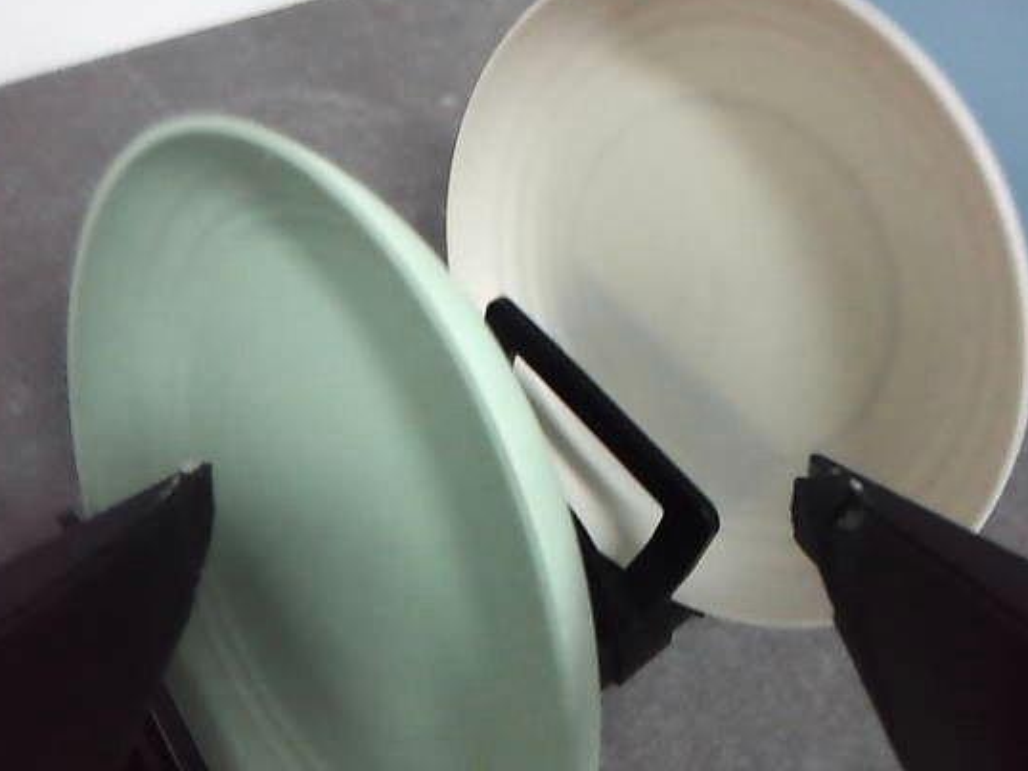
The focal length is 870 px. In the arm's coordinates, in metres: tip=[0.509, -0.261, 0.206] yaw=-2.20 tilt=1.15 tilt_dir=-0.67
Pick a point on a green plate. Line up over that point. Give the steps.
Green plate: at (314, 467)
Where the gripper would land: (487, 652)
Offset right in the picture ≈ -0.045 m
Offset up in the picture ≈ 0.059 m
Picture right, in the arm's axes = (cos(yaw), sin(yaw)) = (cos(-2.20), sin(-2.20)) = (-0.589, -0.808)
Picture up, in the arm's axes = (-sin(yaw), cos(yaw)) = (0.808, -0.589)
Move = offset right * picture right + offset up * picture up = -0.045 * (-0.589, -0.808) + 0.059 * (0.808, -0.589) = (0.074, 0.002) m
New position = tip + move = (0.509, -0.261) + (0.074, 0.002) = (0.583, -0.259) m
Distance to move = sqrt(0.074^2 + 0.002^2) = 0.074 m
Lined up to begin with (within 0.02 m)? 0.074 >= 0.02, so no
